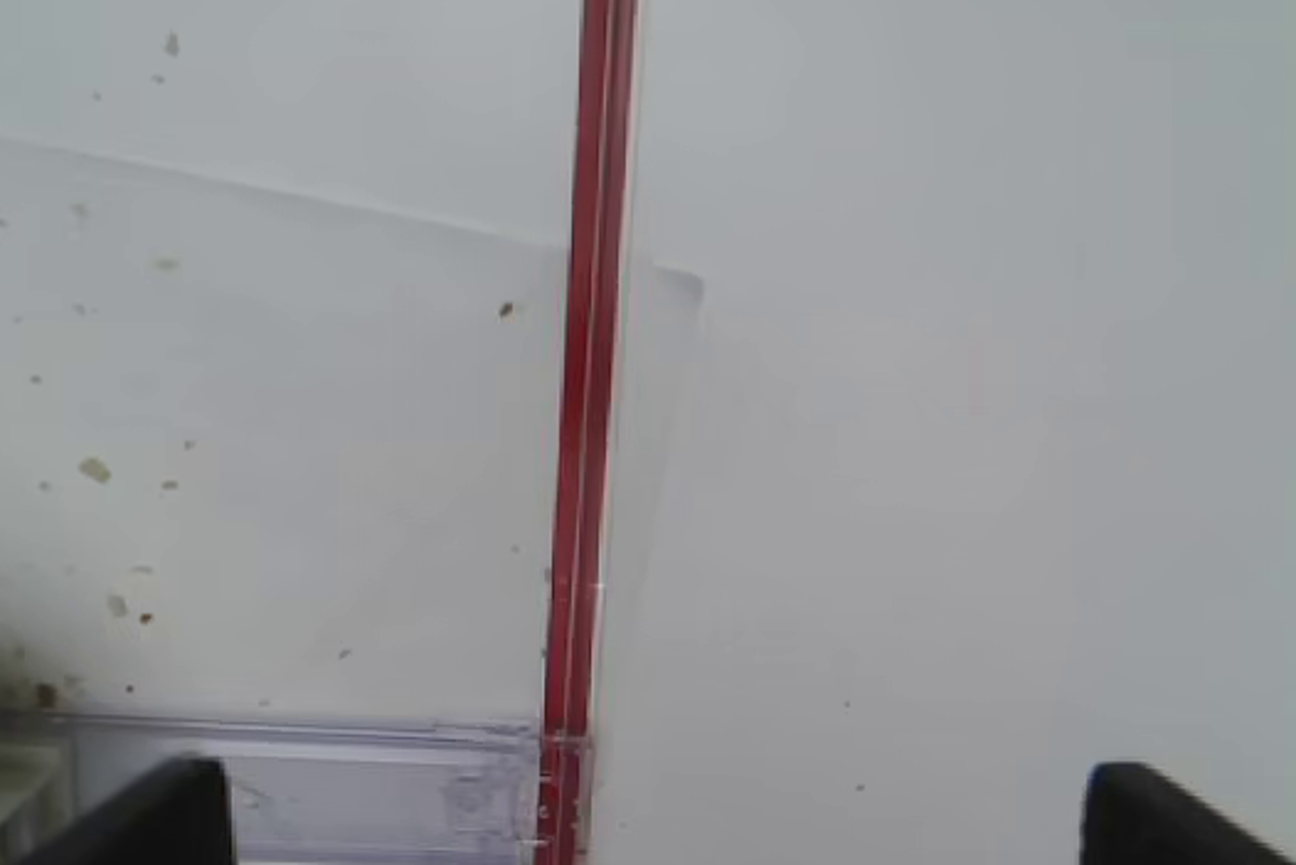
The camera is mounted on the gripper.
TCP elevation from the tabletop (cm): 14.9
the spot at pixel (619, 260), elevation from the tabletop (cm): 0.0
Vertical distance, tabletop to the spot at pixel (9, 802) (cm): 2.6
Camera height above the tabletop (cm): 25.4
